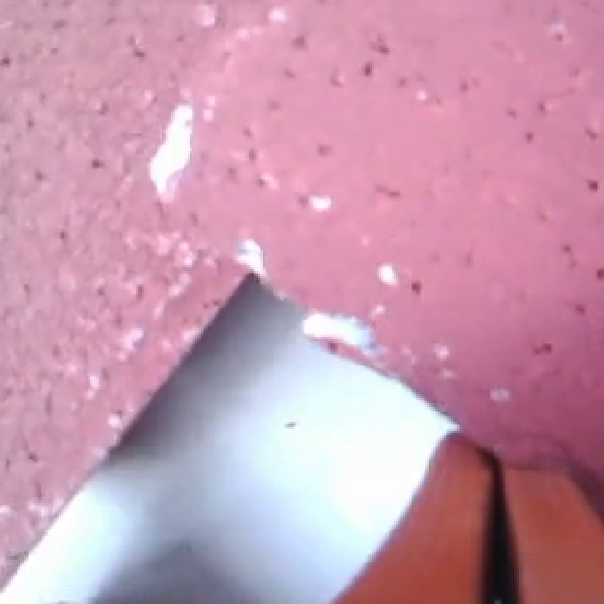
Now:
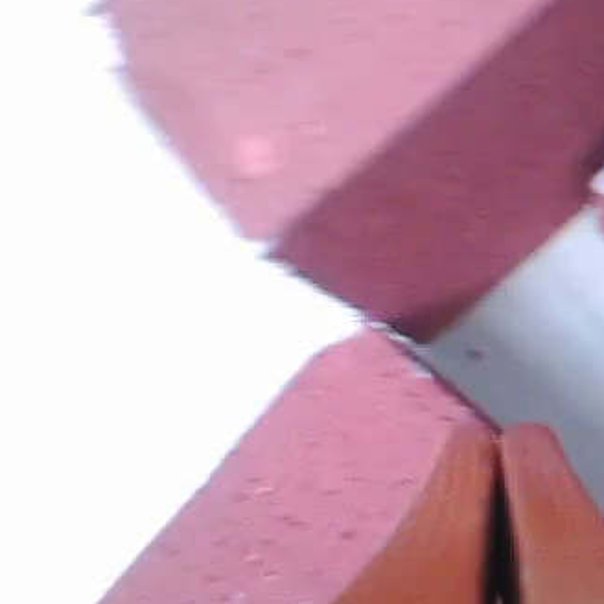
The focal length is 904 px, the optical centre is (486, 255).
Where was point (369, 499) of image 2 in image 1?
out of view
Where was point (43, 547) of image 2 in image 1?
out of view
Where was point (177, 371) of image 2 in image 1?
out of view
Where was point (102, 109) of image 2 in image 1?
out of view
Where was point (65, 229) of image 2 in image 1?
out of view
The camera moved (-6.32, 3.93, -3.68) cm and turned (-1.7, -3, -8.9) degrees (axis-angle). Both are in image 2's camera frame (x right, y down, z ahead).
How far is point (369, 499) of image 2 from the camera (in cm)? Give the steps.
In image 1: out of view, so can't triangulate
Depth: about 19.6 cm
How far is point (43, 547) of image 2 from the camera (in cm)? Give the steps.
In image 1: out of view, so can't triangulate
Depth: about 25.0 cm
